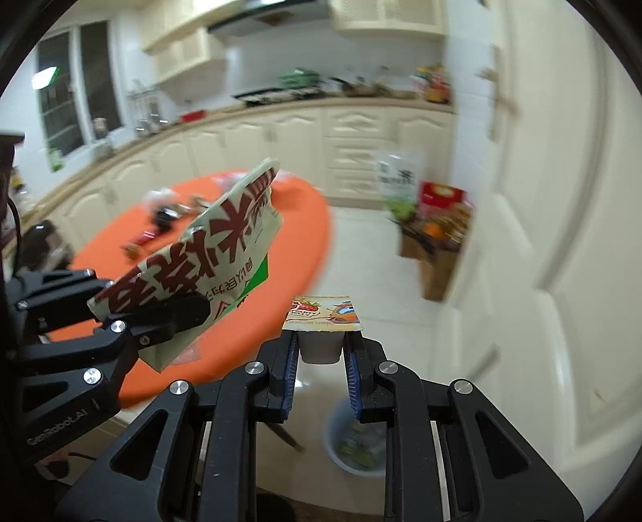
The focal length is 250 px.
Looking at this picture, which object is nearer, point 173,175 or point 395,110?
point 395,110

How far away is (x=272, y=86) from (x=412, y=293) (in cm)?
192.5

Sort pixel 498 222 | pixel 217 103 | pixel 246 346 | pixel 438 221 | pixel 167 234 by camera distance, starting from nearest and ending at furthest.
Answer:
pixel 246 346, pixel 167 234, pixel 498 222, pixel 438 221, pixel 217 103

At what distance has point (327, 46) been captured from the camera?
4.628 ft

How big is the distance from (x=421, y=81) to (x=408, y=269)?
1.188m

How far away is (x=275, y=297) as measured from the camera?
245 mm

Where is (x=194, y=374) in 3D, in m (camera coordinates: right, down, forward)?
(-0.106, 0.099, 0.176)

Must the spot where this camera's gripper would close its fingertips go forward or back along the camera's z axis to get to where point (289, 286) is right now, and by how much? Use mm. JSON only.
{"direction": "forward", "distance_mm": 127}

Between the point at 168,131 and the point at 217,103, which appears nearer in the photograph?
the point at 168,131

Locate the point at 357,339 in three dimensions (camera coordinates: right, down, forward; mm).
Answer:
(16, 33, 96)

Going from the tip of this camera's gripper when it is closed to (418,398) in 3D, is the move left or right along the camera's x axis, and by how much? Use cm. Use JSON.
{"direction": "right", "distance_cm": 2.9}

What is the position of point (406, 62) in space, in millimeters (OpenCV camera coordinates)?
(673, -1485, 1349)

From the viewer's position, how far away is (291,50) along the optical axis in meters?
1.480

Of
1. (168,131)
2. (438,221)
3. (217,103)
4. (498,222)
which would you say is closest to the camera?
(498,222)

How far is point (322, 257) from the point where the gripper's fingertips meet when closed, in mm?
165

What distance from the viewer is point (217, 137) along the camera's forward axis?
5.314 ft

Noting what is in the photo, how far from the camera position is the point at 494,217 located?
0.475m

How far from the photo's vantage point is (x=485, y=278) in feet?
1.646

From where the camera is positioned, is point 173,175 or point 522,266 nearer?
point 522,266

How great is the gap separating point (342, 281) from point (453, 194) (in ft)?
2.377

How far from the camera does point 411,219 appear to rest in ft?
4.091

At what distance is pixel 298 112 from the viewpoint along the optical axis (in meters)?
1.405

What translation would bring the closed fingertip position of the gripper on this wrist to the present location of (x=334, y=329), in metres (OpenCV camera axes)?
(0.006, -0.008, -0.030)

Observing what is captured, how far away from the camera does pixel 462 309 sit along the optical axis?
2.163 ft

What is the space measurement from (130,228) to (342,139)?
138.7cm

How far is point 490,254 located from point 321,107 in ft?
4.388

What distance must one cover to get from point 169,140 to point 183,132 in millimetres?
167
